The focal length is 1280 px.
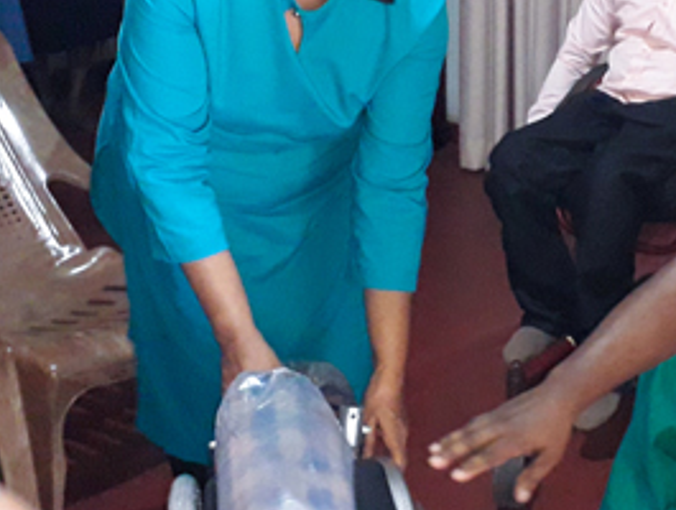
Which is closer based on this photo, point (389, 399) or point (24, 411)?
point (389, 399)

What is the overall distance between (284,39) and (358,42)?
0.09 metres

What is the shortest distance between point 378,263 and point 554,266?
4.11 feet

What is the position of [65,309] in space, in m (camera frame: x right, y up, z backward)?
(-0.53, -0.10, -2.58)

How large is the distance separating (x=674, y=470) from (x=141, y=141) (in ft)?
2.77

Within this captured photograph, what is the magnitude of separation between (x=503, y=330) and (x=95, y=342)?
1145 mm

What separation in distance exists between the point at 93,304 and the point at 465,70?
74.7 inches

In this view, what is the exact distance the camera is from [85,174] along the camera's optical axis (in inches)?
107

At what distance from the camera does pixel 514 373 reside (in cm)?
267

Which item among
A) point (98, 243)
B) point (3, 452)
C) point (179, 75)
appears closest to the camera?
point (179, 75)

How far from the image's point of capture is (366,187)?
1.67m

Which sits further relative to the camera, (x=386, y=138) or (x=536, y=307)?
(x=536, y=307)

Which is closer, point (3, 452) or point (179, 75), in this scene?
point (179, 75)

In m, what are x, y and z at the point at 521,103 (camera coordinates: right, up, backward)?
(0.59, 0.49, -4.07)

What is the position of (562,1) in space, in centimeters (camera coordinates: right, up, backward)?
(68, 77, -383)

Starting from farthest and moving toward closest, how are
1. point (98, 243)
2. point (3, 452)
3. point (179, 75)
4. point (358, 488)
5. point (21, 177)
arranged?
point (98, 243)
point (21, 177)
point (3, 452)
point (179, 75)
point (358, 488)

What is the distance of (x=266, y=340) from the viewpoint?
1.69 metres

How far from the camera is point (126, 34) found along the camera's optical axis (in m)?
1.58

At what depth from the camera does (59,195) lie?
13.1 ft

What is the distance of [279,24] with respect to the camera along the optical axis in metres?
1.54

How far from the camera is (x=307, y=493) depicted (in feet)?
3.41

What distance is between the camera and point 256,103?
62.2 inches

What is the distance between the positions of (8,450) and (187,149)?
0.95 meters
